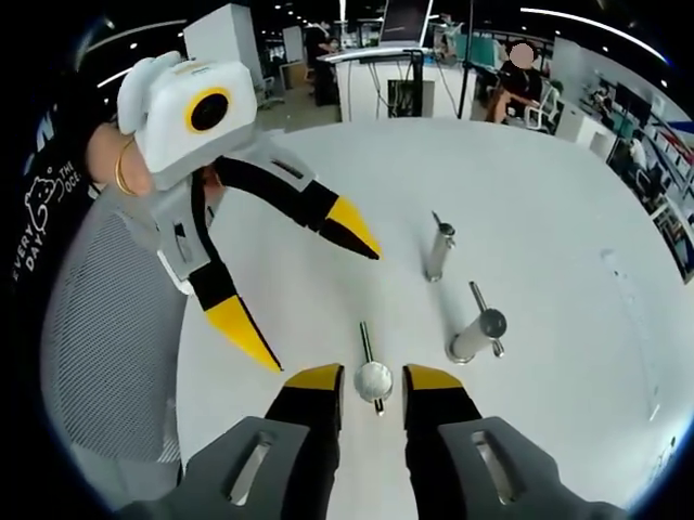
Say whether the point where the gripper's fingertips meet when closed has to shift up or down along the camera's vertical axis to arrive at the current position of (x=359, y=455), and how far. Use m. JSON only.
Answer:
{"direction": "down", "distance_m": 0.079}

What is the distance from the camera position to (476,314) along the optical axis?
0.183 m

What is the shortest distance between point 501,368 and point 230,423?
0.234 meters

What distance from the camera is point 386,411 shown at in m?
0.144

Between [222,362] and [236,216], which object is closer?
[222,362]

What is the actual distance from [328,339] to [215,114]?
0.177m

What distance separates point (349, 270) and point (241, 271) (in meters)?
0.120

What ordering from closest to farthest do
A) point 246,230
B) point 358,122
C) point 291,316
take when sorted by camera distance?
point 291,316, point 246,230, point 358,122

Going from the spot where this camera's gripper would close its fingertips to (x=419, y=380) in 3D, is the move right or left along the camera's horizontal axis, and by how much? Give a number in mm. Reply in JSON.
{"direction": "right", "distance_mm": 20}

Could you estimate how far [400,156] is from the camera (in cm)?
33.7

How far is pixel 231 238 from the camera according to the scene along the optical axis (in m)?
0.255

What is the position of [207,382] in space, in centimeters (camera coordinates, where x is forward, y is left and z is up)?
(15.5, 14.3, -11.0)

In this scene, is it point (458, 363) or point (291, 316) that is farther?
point (291, 316)

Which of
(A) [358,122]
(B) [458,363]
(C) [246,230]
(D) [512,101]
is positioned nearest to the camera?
(B) [458,363]

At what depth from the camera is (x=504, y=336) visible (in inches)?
6.60

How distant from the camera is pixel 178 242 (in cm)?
9.5

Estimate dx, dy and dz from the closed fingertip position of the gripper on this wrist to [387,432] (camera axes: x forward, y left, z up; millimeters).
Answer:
(9, -15, -62)

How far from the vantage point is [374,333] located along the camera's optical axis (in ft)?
0.595

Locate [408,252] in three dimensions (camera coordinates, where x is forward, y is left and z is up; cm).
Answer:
(22.6, -4.6, 1.1)

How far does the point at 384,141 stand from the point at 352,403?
1.303ft

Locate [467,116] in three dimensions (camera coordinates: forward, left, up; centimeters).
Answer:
(159.9, -95.4, 133.4)

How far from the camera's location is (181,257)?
0.312 ft

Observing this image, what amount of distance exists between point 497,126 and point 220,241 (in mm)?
663

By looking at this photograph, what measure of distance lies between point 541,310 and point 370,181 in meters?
0.263

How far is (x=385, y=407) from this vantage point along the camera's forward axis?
14.6cm

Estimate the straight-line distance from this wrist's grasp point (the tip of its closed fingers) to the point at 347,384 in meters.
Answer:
0.048
